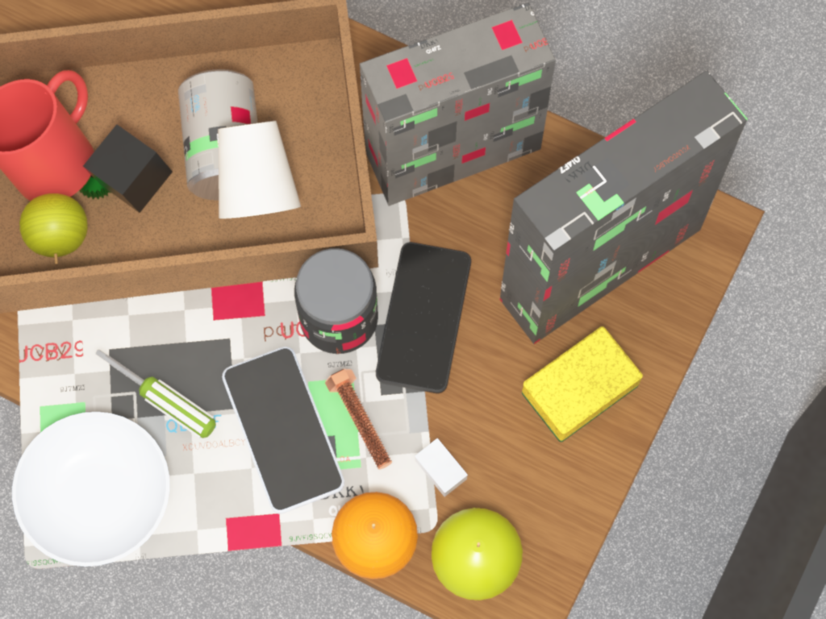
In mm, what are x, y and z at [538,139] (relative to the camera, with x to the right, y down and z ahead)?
(123, -167, 1775)

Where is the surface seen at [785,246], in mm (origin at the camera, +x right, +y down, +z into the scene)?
(505, -86, 2451)

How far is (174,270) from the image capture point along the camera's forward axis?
1.70 m

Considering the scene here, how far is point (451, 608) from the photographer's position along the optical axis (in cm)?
166.1

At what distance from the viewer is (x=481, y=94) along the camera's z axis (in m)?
1.62

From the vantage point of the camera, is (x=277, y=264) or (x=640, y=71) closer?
(x=277, y=264)

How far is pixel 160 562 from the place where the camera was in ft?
7.60

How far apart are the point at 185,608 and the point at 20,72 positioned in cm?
78.9

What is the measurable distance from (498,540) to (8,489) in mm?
954

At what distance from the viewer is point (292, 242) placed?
66.66 inches

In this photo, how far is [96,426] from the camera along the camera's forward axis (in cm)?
169.3

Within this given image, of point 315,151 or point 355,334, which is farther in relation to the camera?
point 315,151

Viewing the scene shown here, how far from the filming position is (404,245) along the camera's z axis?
5.785 ft

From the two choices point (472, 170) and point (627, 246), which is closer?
point (627, 246)

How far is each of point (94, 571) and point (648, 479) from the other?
72.5 cm

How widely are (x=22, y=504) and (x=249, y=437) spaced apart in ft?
0.71

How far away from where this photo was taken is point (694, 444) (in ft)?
7.76
